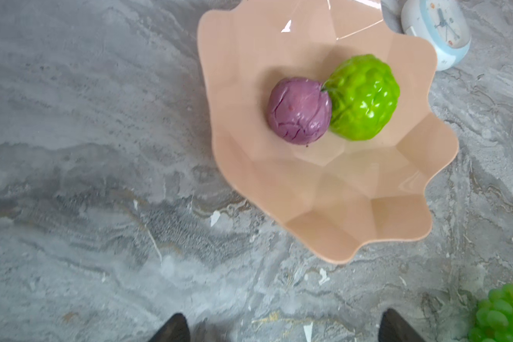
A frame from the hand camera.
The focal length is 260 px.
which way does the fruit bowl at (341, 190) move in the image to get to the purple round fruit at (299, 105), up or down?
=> up
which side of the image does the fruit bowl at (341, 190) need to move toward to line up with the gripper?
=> left
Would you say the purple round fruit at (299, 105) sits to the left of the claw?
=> nope
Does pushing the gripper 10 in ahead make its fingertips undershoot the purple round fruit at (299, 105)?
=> nope
